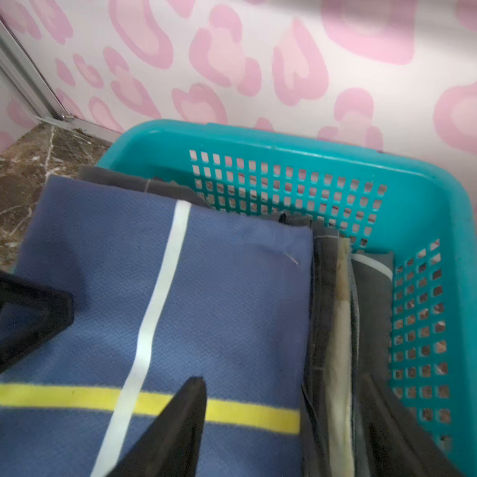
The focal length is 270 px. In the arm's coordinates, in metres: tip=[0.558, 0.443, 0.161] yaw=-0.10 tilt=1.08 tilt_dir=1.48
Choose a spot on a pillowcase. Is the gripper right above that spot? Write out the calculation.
Pillowcase: pixel (231, 310)
Going straight down, the gripper lands at: (283, 408)
Gap right in the picture ≈ -0.028 m
Gap up in the picture ≈ 0.043 m
Picture right, in the arm's axes = (cos(yaw), sin(yaw)) = (cos(-0.10), sin(-0.10)) = (0.995, -0.100)
Picture up, in the arm's axes = (-sin(yaw), cos(yaw)) = (0.100, 0.995)
Move = gap right × picture right + gap up × picture up = -0.028 × (0.995, -0.100) + 0.043 × (0.100, 0.995) = (-0.024, 0.046) m
New position = tip + move = (0.558, 0.443) + (-0.024, 0.046) = (0.534, 0.489) m
Length of the move = √((-0.024)² + 0.046²) = 0.052 m
Lined up (within 0.02 m)? 0.052 ≥ 0.02, so no
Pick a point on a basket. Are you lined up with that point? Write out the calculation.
Basket: pixel (450, 198)
Going straight down, the gripper lands at: (283, 408)
Gap right in the picture ≈ 0.112 m
Gap up in the picture ≈ 0.111 m
Picture right, in the arm's axes = (cos(yaw), sin(yaw)) = (cos(-0.10), sin(-0.10)) = (0.995, -0.100)
Picture up, in the arm's axes = (-sin(yaw), cos(yaw)) = (0.100, 0.995)
Move = gap right × picture right + gap up × picture up = 0.112 × (0.995, -0.100) + 0.111 × (0.100, 0.995) = (0.123, 0.099) m
New position = tip + move = (0.558, 0.443) + (0.123, 0.099) = (0.681, 0.542) m
Length of the move = √(0.123² + 0.099²) = 0.158 m
Lined up (within 0.02 m)? 0.158 ≥ 0.02, so no
